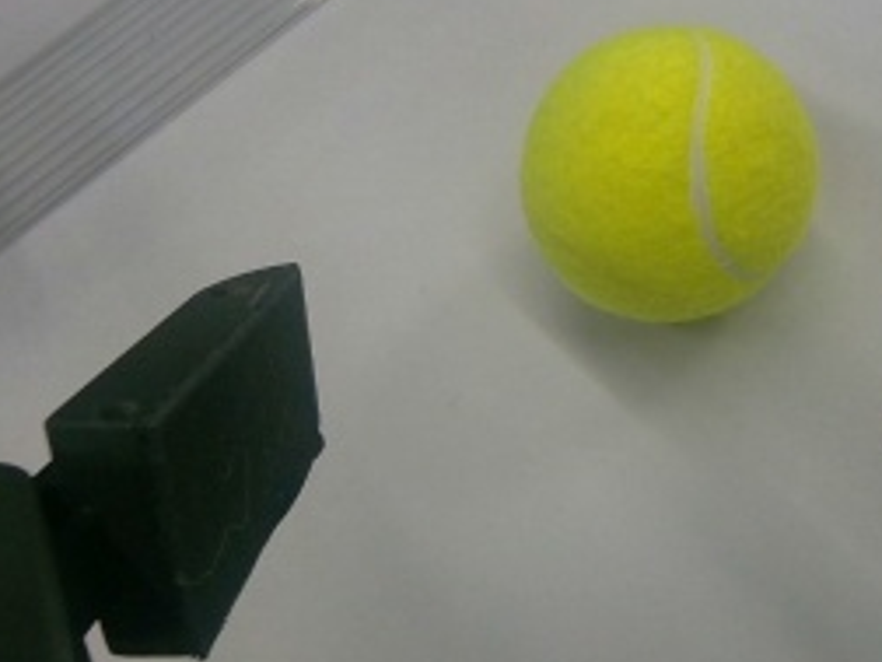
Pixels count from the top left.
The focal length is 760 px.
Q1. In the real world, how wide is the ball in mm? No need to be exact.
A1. Just about 62 mm.

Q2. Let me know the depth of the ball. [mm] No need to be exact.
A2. 148 mm from the camera.

